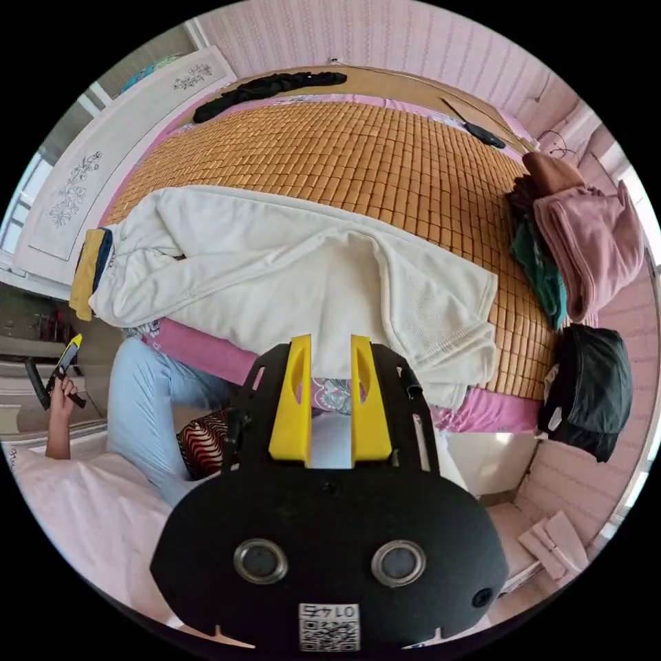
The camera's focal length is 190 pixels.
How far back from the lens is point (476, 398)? 29 centimetres
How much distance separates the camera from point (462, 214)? 33 centimetres
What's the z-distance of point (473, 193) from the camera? 33 centimetres
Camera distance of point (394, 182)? 34 centimetres
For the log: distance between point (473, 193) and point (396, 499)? 61 centimetres
